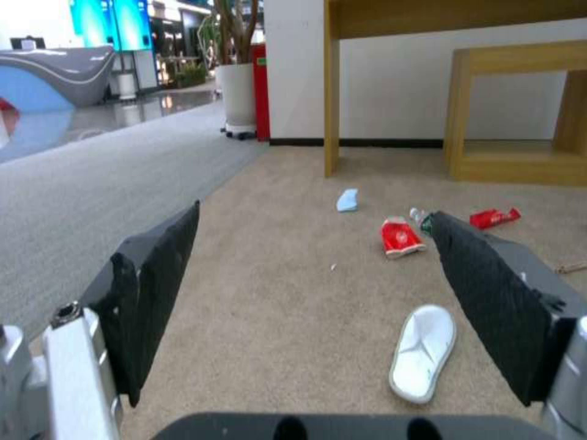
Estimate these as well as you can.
Taking the surface at (21, 209) as the reference, the surface at (230, 161) is farther away by 0.49 m.
As the crow flies, the surface at (230, 161) to the surface at (173, 67) is 5.99 m.
The estimated distance from the surface at (21, 209) to the surface at (523, 123) is 2.91 m.
Relative to the camera, the surface at (173, 67) sits at a depth of 6.98 m.
Of the surface at (76, 227) and the surface at (523, 123), the camera is closer to the surface at (76, 227).
The distance from the camera to the surface at (238, 26) comes out to 2.46 m.
